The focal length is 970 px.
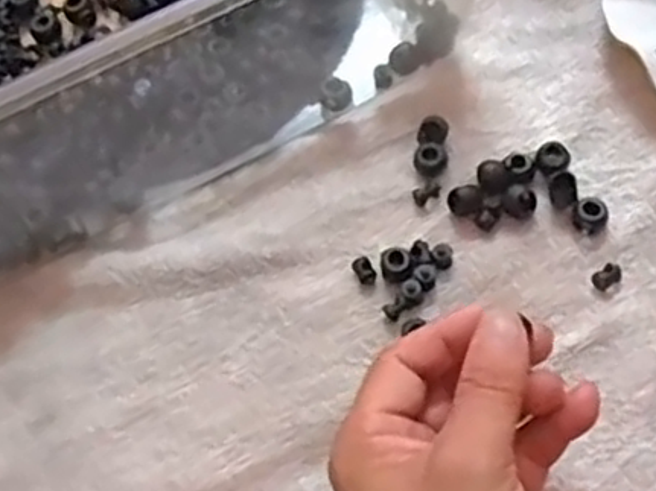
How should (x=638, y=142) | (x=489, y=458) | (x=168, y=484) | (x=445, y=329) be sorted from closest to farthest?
(x=489, y=458) → (x=445, y=329) → (x=168, y=484) → (x=638, y=142)

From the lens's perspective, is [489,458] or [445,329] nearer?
[489,458]

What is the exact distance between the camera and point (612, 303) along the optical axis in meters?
0.41

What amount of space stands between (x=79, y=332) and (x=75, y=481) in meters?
0.07

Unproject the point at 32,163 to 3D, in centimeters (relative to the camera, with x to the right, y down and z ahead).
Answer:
(-13.5, -3.8, 44.4)

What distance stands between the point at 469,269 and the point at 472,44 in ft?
0.39

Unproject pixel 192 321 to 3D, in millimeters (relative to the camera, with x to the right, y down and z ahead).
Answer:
(-60, 34, 426)

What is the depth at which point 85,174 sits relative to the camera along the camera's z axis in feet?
1.44

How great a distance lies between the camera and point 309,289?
42.6cm

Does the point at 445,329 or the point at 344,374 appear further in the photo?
the point at 344,374

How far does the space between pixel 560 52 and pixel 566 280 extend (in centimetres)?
11.7

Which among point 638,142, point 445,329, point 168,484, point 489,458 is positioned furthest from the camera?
point 638,142

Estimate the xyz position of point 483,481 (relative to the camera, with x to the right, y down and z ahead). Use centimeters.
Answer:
(4.8, 7.3, 29.9)

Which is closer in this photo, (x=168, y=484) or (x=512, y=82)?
(x=168, y=484)

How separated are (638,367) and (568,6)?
0.18 meters

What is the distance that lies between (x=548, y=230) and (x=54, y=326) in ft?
0.73

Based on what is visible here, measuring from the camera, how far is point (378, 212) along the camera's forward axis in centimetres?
44.1

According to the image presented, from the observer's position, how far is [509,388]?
1.054 ft

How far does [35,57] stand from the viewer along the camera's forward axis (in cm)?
48.9

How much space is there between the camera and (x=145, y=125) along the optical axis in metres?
0.46

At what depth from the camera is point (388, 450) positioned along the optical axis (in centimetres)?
32.7

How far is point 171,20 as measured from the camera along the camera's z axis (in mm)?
318

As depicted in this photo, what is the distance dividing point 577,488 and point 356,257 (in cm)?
13.4
